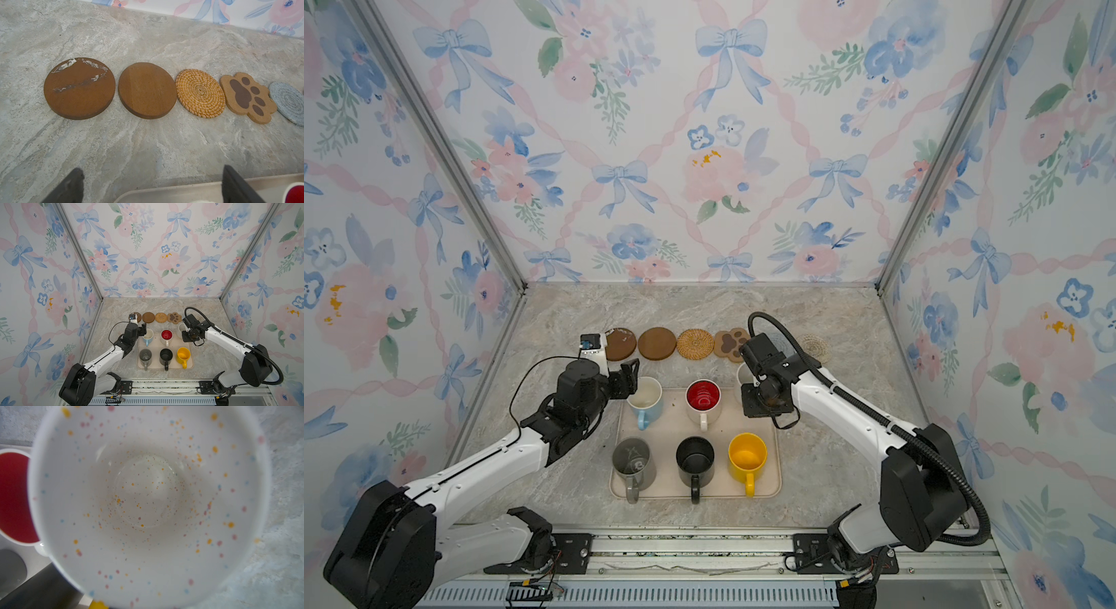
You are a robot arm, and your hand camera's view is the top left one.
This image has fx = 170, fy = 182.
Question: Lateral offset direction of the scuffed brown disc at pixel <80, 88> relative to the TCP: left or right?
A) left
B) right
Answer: A

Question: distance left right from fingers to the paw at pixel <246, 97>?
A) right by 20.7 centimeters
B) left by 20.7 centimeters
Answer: A

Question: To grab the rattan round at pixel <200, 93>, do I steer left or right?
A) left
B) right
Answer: B

